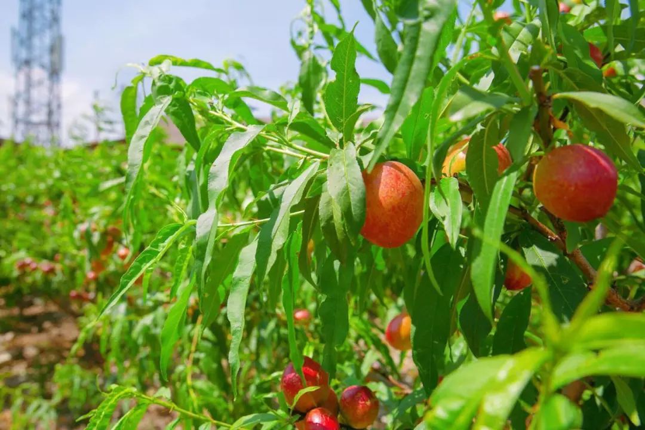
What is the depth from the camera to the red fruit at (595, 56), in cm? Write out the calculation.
Edge pixels: (588, 43), (603, 64)
Physical span parallel to the image plane ≈ 3.8 cm
Span in the image = √((603 - 588)² + (64 - 43)²) = 26 px
Focal length ≈ 520 px
Depth = focal length × physical span / span in the image = 520 × 3.8 / 26 = 76.0 cm
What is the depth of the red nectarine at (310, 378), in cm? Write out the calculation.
Edge pixels: (304, 356), (304, 412)
Physical span parallel to the image plane ≈ 9.0 cm
Span in the image = 412 - 356 = 56 px
Depth = focal length × physical span / span in the image = 520 × 9.0 / 56 = 83.6 cm
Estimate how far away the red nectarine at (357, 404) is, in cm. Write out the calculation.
Edge pixels: (359, 385), (359, 429)
Physical span parallel to the image plane ≈ 7.6 cm
Span in the image = 429 - 385 = 44 px
Depth = focal length × physical span / span in the image = 520 × 7.6 / 44 = 89.8 cm
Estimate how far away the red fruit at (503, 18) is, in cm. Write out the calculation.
Edge pixels: (493, 16), (511, 21)
Physical span parallel to the image plane ≈ 4.2 cm
Span in the image = √((511 - 493)² + (21 - 16)²) = 19 px
Depth = focal length × physical span / span in the image = 520 × 4.2 / 19 = 114.9 cm
